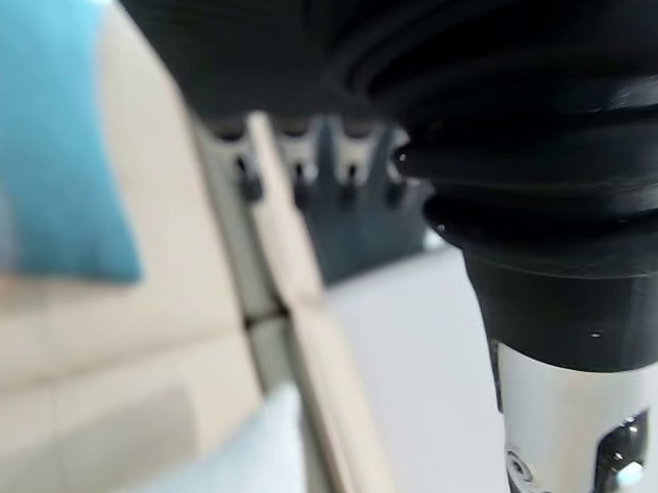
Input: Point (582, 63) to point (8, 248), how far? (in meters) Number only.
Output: 0.448
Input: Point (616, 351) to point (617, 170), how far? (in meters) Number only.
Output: 0.057
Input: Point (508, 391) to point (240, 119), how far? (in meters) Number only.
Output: 0.127
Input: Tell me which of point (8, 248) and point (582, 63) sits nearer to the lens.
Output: point (582, 63)
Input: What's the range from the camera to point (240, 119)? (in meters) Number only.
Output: 0.105
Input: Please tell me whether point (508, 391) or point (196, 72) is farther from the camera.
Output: point (508, 391)
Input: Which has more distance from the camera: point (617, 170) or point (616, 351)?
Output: point (616, 351)
